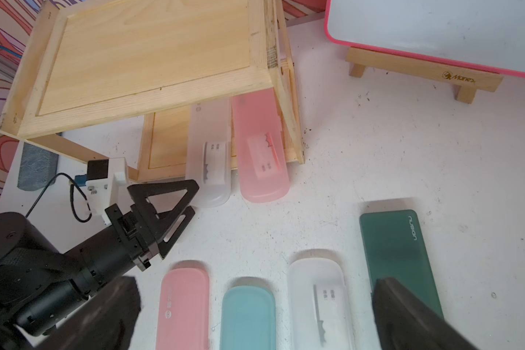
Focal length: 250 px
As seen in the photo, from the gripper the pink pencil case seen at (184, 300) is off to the left.
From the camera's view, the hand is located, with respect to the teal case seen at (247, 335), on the right.
